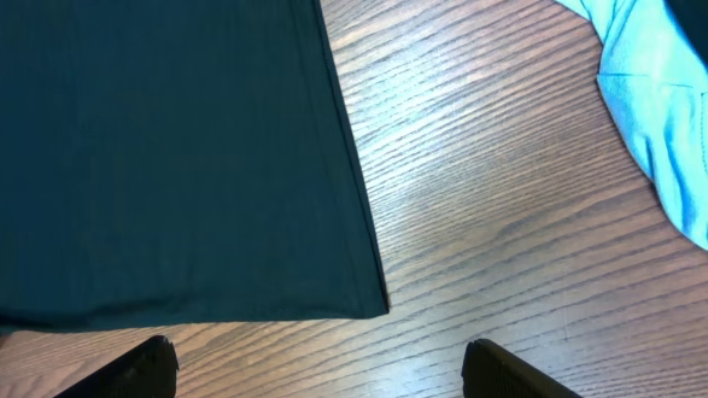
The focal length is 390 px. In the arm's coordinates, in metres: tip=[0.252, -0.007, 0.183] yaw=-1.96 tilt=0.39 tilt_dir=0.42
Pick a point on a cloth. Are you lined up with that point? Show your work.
Cloth: at (653, 76)
Spot straight below the gripper: (396, 221)
Gap right in the picture ≈ 0.134 m
Gap up in the picture ≈ 0.090 m
Picture right, in the arm's axes = (cos(yaw), sin(yaw)) = (cos(-1.96), sin(-1.96)) = (-0.379, -0.925)
Picture up, in the arm's axes = (-sin(yaw), cos(yaw)) = (0.925, -0.379)
Move = gap right × picture right + gap up × picture up = 0.134 × (-0.379, -0.925) + 0.090 × (0.925, -0.379) = (0.032, -0.158) m
Goal = tip + move = (0.252, -0.007) + (0.032, -0.158) = (0.284, -0.165) m
Length of the move = √(0.032² + (-0.158)²) = 0.161 m
Lined up (within 0.02 m)? 0.161 ≥ 0.02, so no
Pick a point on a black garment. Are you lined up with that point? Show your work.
Black garment: at (151, 200)
Spot straight below the gripper: (396, 221)
Gap right in the picture ≈ -0.211 m
Gap up in the picture ≈ 0.006 m
Picture right, in the arm's axes = (cos(yaw), sin(yaw)) = (cos(-1.96), sin(-1.96)) = (-0.379, -0.925)
Picture up, in the arm's axes = (-sin(yaw), cos(yaw)) = (0.925, -0.379)
Move = gap right × picture right + gap up × picture up = -0.211 × (-0.379, -0.925) + 0.006 × (0.925, -0.379) = (0.086, 0.193) m
Goal = tip + move = (0.252, -0.007) + (0.086, 0.193) = (0.338, 0.186) m
Length of the move = √(0.086² + 0.193²) = 0.211 m
Lined up (within 0.02 m)? 0.211 ≥ 0.02, so no
